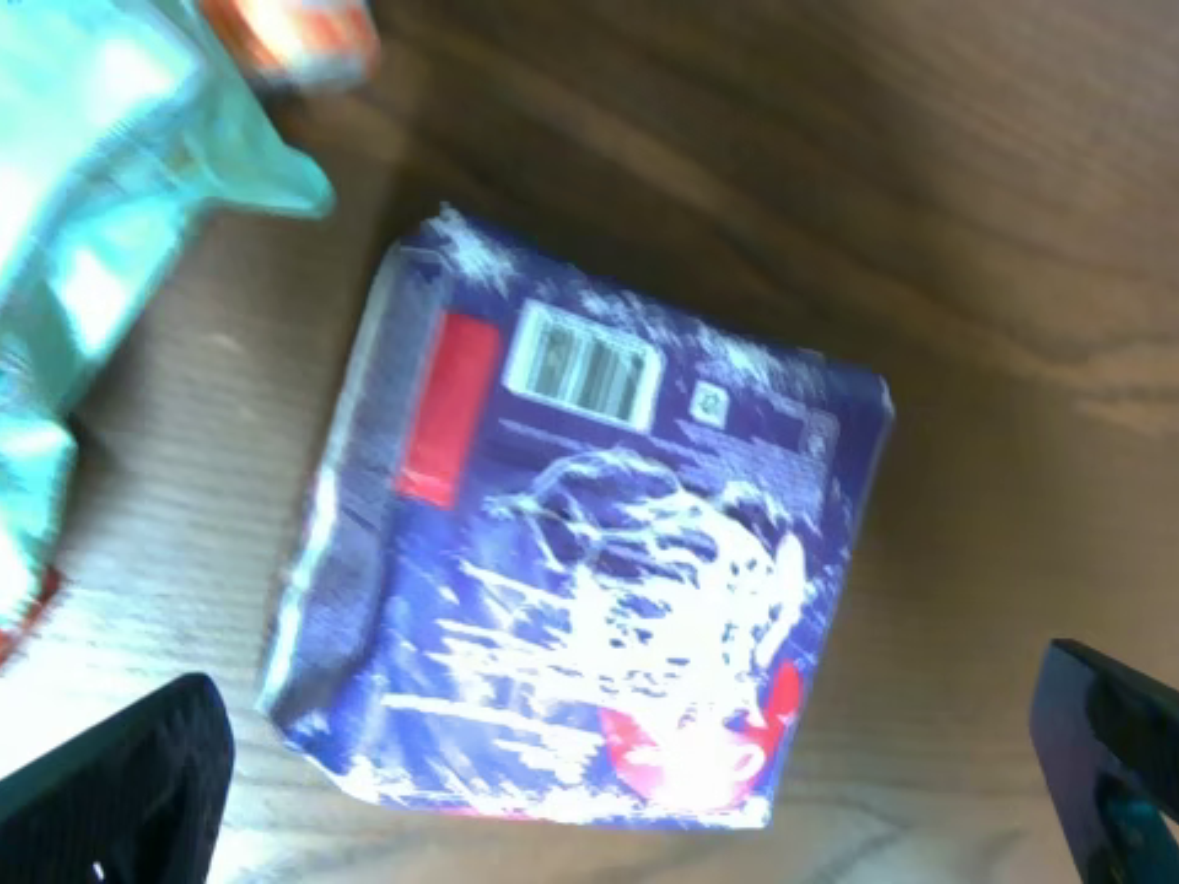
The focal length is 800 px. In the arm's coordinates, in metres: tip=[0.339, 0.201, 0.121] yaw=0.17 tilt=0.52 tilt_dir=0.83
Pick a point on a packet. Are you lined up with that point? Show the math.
Packet: at (585, 499)
Spot straight below the gripper: (462, 574)
Offset right in the picture ≈ 0.026 m
Offset up in the picture ≈ 0.013 m
Picture right, in the arm's axes = (cos(yaw), sin(yaw)) = (cos(0.17), sin(0.17)) = (0.986, 0.169)
Picture up, in the arm's axes = (-sin(yaw), cos(yaw)) = (-0.169, 0.986)
Move = offset right × picture right + offset up × picture up = 0.026 × (0.986, 0.169) + 0.013 × (-0.169, 0.986) = (0.023, 0.017) m
Goal = tip + move = (0.339, 0.201) + (0.023, 0.017) = (0.362, 0.218) m
Length of the move = √(0.023² + 0.017²) = 0.029 m
Lined up (within 0.02 m)? 0.029 ≥ 0.02, so no
